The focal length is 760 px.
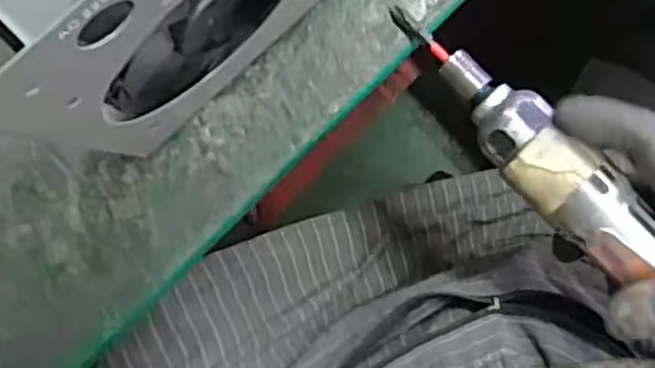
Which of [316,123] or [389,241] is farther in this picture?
[389,241]

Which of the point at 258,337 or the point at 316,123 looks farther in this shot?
the point at 258,337

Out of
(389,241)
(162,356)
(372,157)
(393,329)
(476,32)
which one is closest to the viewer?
(393,329)

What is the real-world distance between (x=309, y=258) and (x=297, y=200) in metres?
0.425

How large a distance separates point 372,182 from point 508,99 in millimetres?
630

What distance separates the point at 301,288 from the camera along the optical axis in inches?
21.38

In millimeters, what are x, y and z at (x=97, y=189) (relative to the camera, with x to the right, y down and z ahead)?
(-101, 3, 369)

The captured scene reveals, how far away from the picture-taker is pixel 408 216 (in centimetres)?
56.6

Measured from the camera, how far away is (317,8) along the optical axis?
364 millimetres

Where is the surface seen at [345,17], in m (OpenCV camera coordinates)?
(0.010, -0.078, 0.364)

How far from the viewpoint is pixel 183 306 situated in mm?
514

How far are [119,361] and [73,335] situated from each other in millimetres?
154

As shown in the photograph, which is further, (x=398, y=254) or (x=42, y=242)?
(x=398, y=254)

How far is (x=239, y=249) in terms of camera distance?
1.759 feet

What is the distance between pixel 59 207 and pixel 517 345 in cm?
24.1

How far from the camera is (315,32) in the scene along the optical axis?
365 millimetres

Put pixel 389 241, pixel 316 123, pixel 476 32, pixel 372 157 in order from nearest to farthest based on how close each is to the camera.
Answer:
pixel 316 123 → pixel 389 241 → pixel 372 157 → pixel 476 32

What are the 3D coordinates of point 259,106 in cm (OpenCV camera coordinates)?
(-3.0, -3.6, 36.5)

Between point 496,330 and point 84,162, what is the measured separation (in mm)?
226

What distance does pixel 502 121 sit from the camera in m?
0.335

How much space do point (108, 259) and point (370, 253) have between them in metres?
0.236

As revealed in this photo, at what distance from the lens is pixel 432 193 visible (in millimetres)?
572

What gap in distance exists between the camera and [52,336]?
369 millimetres
